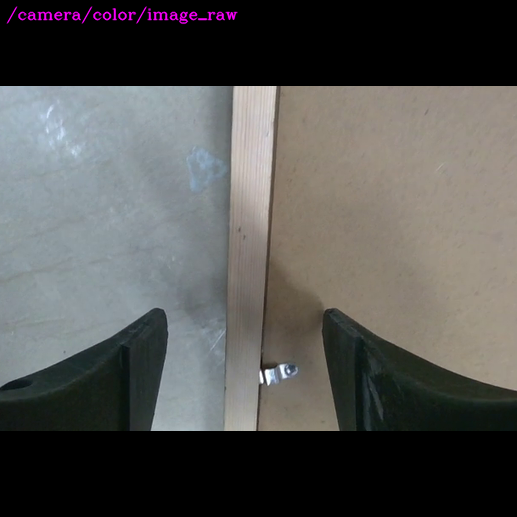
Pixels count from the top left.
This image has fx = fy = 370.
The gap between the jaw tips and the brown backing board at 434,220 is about 8.5 centimetres.
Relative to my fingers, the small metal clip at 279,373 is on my right.
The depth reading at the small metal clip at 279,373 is 16.8 centimetres.
